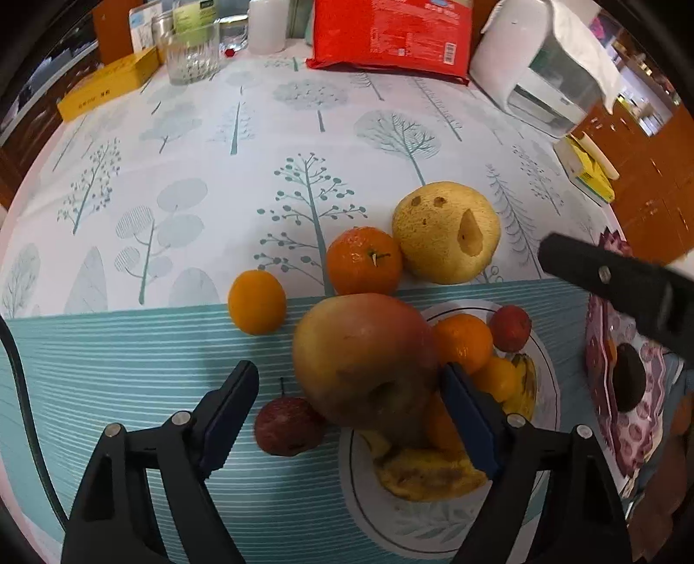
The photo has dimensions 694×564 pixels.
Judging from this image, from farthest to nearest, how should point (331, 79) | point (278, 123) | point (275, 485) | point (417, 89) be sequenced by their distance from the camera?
point (417, 89) > point (331, 79) > point (278, 123) > point (275, 485)

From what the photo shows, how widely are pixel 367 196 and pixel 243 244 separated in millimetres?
102

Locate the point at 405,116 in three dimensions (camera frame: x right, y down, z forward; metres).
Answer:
(0.070, -0.208, 0.257)

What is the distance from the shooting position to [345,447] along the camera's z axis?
0.452ft

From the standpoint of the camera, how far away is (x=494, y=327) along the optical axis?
170 millimetres

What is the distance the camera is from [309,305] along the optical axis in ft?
0.533

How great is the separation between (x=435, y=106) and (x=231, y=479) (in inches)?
17.41

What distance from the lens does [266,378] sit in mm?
143

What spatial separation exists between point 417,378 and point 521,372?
0.108 meters

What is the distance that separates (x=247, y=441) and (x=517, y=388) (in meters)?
0.173

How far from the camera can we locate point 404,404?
103mm

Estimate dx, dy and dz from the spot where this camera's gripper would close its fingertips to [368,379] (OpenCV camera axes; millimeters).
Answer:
(8, -4, -37)

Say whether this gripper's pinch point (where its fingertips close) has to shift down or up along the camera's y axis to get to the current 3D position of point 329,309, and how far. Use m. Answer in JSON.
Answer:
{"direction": "up", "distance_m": 0.029}

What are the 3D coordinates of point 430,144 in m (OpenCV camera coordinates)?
(0.092, -0.162, 0.245)

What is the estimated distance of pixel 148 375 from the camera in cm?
12.7

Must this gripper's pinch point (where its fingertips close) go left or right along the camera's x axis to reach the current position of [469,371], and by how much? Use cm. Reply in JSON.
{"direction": "right", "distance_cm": 6.9}

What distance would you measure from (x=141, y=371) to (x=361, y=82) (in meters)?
0.390

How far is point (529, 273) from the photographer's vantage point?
21.2cm

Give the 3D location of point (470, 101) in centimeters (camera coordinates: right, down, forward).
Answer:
(20.9, -32.3, 32.4)

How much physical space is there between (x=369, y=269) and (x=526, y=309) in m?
0.160

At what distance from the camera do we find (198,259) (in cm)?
15.7

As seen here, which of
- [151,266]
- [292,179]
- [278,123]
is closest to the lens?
[151,266]

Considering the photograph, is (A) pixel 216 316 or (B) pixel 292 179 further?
(B) pixel 292 179

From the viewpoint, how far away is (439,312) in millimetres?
178

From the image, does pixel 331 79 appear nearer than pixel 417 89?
Yes

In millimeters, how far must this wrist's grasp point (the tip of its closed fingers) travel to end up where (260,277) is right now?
62

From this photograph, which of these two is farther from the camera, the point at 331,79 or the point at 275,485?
the point at 331,79
